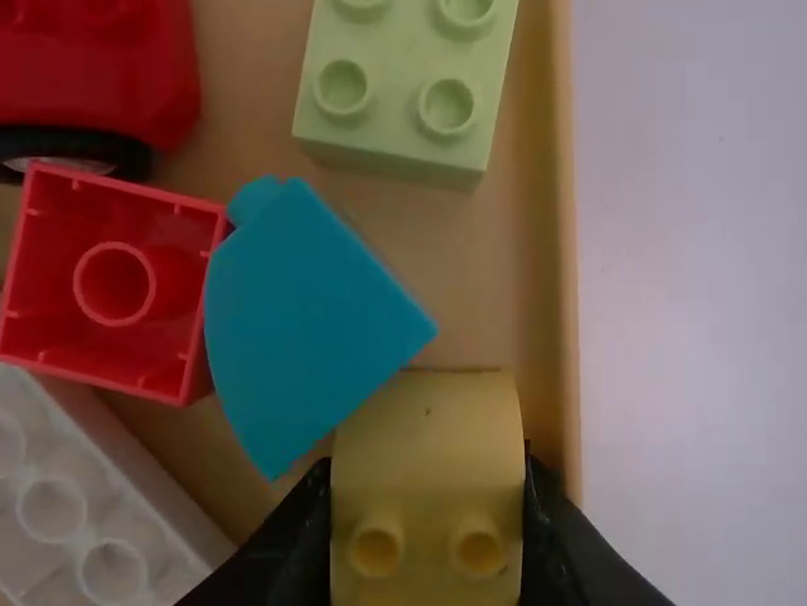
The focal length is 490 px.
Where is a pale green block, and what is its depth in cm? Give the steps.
Position in the image: (404, 95)
Edge pixels: (304, 61), (499, 96)
Apparent span = √((499 − 304)² + (96 − 61)²) = 198 px
Actual span ≈ 3.1 cm
Distance from the camera = focal length × actual span / apparent span = 490 × 3.1 / 198 = 7.7 cm
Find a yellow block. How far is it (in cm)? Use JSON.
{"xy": [428, 436], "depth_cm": 8.2}
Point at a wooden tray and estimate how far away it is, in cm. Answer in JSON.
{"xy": [569, 253], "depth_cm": 9.6}
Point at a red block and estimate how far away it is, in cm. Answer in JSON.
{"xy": [114, 285], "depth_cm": 8.1}
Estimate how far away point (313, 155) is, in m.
0.09
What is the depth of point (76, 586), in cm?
9.0
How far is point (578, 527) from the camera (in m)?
0.07
